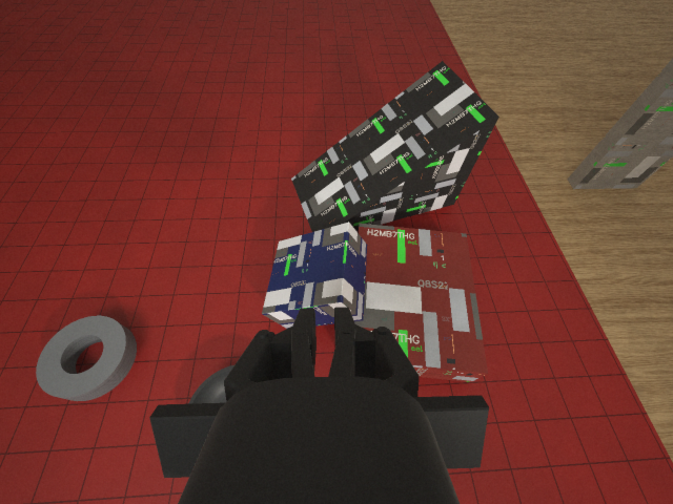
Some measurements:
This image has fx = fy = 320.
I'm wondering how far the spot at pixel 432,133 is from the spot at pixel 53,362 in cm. approximately 39 cm
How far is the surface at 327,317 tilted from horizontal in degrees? approximately 90 degrees
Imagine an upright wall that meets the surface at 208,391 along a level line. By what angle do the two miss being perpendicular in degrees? approximately 54 degrees
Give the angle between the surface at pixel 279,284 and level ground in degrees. approximately 32 degrees
